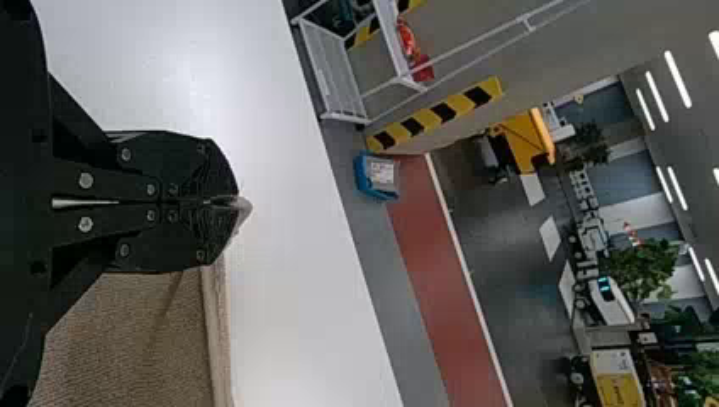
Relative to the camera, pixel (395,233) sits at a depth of 2.18 m.
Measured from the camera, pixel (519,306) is 3.75 m away.
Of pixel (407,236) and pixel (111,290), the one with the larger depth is pixel (407,236).
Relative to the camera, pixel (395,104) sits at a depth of 2.01 m.
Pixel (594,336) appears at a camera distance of 5.37 m.
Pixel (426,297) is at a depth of 2.25 m.
